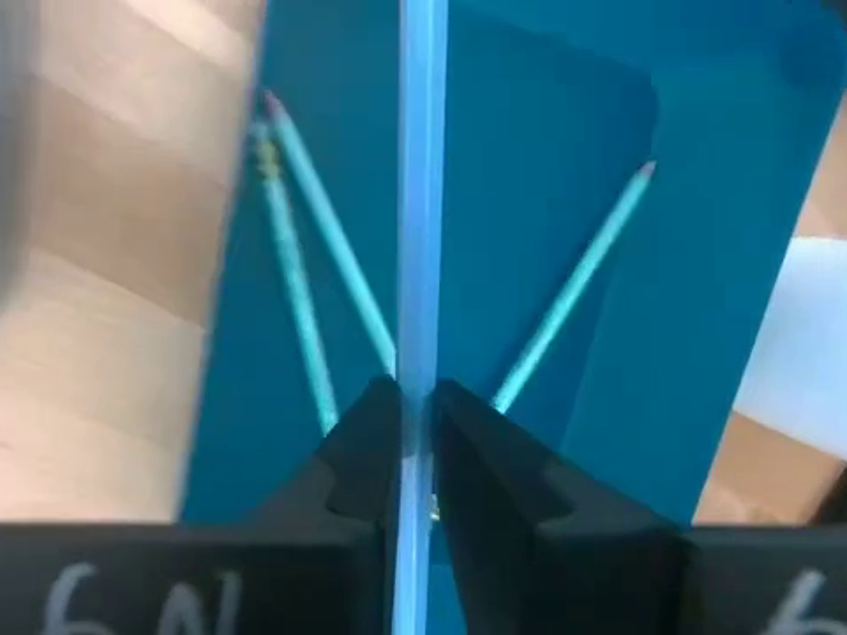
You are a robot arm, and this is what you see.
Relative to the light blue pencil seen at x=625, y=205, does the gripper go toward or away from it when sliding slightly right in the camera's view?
toward
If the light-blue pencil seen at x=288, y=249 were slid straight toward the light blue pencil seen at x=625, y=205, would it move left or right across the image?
right
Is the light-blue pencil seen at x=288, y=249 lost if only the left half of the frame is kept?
no
